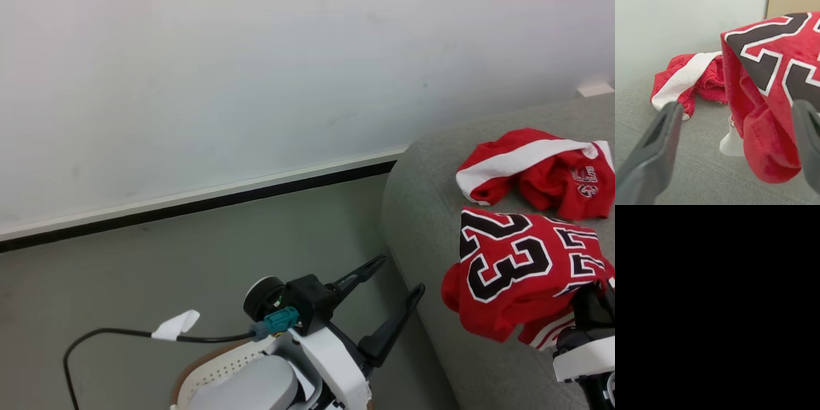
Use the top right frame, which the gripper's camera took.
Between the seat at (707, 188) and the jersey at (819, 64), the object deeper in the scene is the seat.
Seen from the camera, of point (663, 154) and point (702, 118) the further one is point (702, 118).
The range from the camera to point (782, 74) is 7 inches.
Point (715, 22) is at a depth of 48 inches.
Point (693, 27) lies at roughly 43 inches from the camera.
